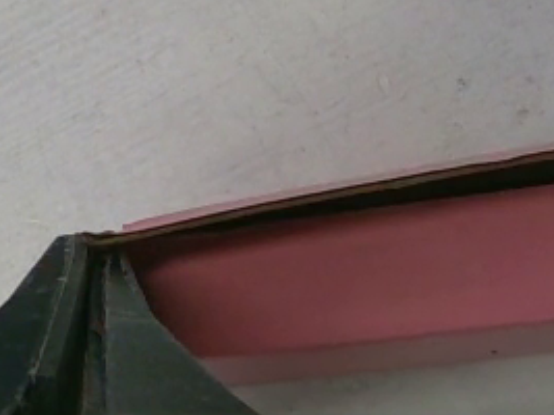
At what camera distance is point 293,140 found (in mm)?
241

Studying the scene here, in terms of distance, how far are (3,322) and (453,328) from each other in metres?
0.078

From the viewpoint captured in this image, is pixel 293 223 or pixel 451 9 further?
pixel 451 9

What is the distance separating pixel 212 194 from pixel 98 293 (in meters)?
0.121

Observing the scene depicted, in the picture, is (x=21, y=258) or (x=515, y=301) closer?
(x=515, y=301)

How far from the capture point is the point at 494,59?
0.803 ft

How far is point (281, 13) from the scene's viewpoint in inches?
9.86

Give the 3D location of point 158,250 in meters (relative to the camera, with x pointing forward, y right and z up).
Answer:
(0.139, -0.020, -0.007)

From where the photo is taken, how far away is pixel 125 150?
242 mm

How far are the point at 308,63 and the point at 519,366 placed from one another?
10.0cm

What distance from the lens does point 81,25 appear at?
0.252 metres

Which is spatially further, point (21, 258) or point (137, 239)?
point (21, 258)

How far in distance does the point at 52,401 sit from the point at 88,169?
0.546 ft

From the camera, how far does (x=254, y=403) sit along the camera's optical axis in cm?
22.5

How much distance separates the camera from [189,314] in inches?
5.61

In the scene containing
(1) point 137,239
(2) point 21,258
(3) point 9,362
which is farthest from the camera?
(2) point 21,258

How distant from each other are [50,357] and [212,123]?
0.159 m

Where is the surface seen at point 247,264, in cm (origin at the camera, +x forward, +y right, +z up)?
(14.1, -0.5, -1.0)

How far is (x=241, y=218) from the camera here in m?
0.142

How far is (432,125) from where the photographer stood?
241mm

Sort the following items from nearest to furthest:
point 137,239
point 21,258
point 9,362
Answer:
point 9,362 < point 137,239 < point 21,258

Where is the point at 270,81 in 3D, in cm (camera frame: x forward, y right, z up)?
(24.5, -0.2, 3.7)

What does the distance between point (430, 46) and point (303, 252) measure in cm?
12.4
